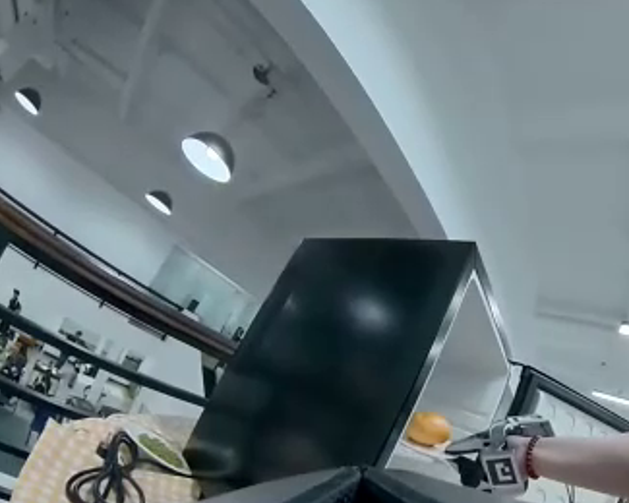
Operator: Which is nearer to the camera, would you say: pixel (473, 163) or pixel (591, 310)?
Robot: Pixel (473, 163)
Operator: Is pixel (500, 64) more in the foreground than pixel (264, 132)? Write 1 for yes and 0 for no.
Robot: 1
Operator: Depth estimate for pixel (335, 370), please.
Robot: Around 1.1 feet
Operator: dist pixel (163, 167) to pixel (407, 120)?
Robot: Around 13.7 feet
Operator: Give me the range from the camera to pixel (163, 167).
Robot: Around 14.8 feet
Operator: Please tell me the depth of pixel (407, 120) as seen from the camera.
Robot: Around 5.0 feet
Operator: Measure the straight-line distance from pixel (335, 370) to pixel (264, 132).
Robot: Around 11.4 feet
